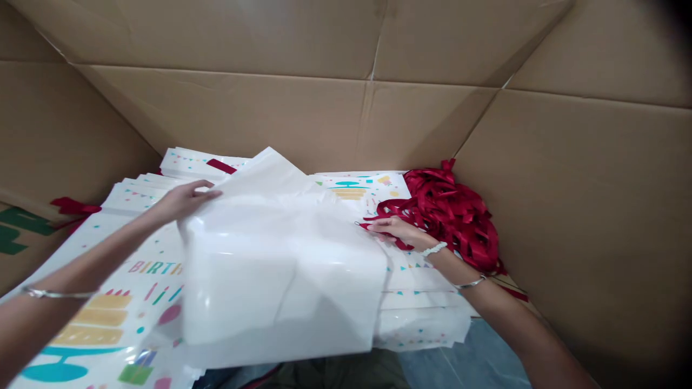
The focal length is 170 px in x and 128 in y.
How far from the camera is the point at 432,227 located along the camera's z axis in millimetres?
484

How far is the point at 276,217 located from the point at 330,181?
338 mm

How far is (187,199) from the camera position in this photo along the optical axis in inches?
11.72

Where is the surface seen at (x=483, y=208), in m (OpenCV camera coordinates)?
(0.393, 0.046, 0.479)

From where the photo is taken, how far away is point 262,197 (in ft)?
1.37

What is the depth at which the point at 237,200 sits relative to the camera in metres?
0.39

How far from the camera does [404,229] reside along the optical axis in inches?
14.15

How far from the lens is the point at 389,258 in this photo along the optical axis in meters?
0.39

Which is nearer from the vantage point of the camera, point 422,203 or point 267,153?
point 267,153

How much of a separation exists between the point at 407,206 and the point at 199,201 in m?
0.54

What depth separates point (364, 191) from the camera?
64.1 cm

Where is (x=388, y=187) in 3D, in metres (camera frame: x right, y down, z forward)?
(0.171, -0.044, 0.652)

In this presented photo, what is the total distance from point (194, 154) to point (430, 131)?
2.652 feet

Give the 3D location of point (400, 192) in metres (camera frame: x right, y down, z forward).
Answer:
(0.202, -0.016, 0.606)

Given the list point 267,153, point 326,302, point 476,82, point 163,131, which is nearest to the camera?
point 326,302

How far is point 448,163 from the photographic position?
25.51 inches

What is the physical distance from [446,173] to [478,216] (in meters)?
0.21

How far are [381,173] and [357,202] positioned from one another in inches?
8.82

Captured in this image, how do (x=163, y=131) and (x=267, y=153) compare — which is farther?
(x=163, y=131)

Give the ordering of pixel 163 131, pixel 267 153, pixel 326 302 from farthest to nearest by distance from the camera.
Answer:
pixel 163 131, pixel 267 153, pixel 326 302

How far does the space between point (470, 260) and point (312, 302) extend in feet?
1.24

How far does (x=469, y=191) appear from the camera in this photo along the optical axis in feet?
1.70
